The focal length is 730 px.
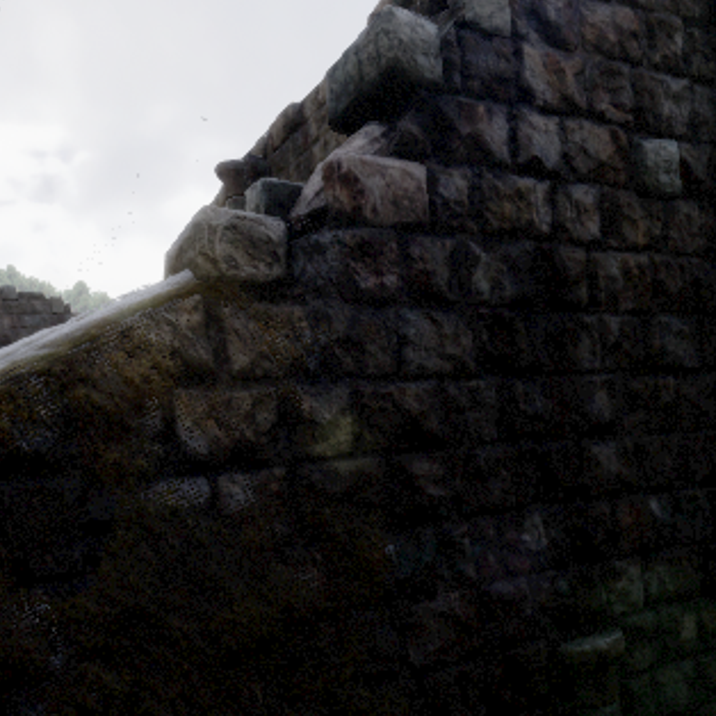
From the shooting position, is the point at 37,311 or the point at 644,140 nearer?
the point at 644,140

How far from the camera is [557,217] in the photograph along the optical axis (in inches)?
190

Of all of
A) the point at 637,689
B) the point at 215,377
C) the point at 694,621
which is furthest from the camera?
the point at 694,621

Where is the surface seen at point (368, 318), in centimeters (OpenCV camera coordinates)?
(7, -19, 412)

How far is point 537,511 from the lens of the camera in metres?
4.47

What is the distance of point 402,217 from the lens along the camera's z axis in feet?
14.0

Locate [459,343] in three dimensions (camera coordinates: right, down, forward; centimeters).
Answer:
(61, -6, 438)

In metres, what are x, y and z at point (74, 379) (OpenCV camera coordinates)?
(-1.25, 0.13, 3.38)

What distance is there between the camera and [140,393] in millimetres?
3488

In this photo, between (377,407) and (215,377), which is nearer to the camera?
(215,377)

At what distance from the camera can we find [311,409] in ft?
12.7

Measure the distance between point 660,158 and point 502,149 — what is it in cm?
131

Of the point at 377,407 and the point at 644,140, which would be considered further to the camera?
the point at 644,140

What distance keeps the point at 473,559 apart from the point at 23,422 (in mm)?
2485

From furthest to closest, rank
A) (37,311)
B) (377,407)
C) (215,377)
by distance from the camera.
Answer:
(37,311)
(377,407)
(215,377)

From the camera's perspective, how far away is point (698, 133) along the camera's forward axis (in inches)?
217

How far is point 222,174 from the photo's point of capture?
47.5 ft

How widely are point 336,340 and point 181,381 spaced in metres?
0.86

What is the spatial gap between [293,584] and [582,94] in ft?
12.0

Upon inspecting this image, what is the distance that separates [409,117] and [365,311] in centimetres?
116

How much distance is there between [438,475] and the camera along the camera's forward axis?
13.7ft

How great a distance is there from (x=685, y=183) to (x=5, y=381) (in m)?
4.61

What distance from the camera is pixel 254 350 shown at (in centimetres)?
378
